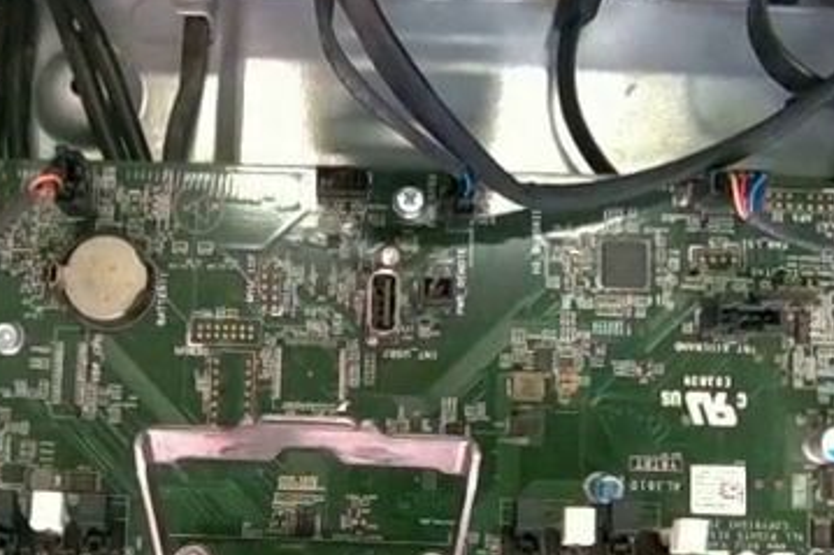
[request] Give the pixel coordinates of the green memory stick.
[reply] I don't see a green memory stick.
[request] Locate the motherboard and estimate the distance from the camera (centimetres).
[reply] x=640, y=372, 21.7 cm
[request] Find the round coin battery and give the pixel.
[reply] x=103, y=272
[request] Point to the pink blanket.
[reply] I'd need a view that shows the pink blanket, and this one doesn't.
